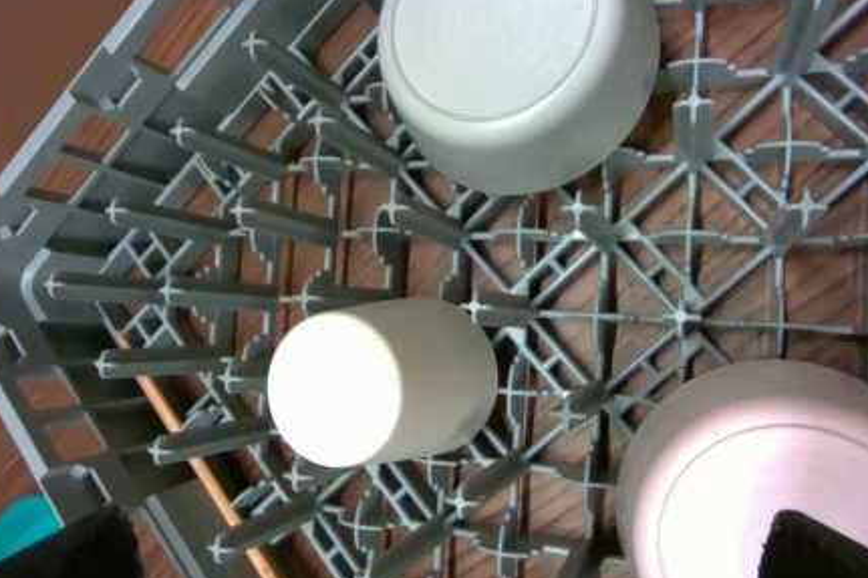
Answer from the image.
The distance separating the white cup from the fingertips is 13.8 centimetres.
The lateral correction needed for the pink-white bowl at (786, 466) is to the right.
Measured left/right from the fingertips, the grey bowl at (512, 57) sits 2.3 centimetres to the right.
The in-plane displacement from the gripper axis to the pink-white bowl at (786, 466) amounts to 10.5 centimetres to the right and 5.8 centimetres down.
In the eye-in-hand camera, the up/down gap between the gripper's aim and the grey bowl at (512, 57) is 5.5 centimetres up.
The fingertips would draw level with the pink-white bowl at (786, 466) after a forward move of 9.2 centimetres.
